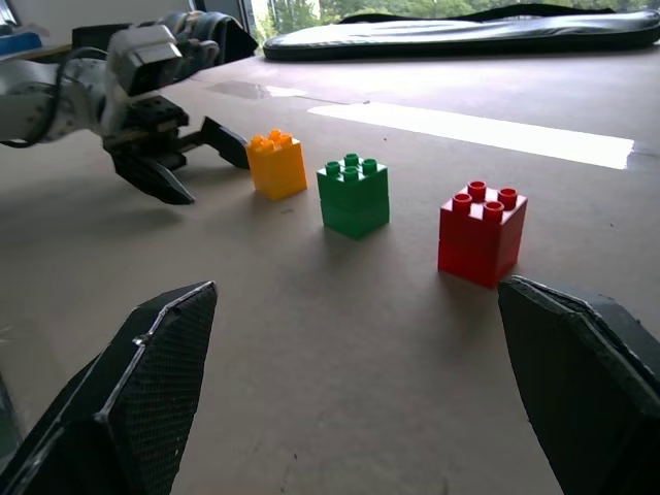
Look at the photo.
Measured from the camera, the red cube at (x=482, y=231) is 19.1 cm away.
The distance from the camera to point (x=338, y=125) comes out to 42.4 cm.
Along the camera's viewing axis, point (x=190, y=314) is 8.6 cm out.
Checking point (x=189, y=363) against point (x=268, y=393), the farther from the camera turns out to be point (x=268, y=393).
Comparing how far point (x=141, y=272) and point (x=425, y=481) are from the camera, the farther is point (x=141, y=272).
Point (x=155, y=377) is at a depth of 6.8 cm.
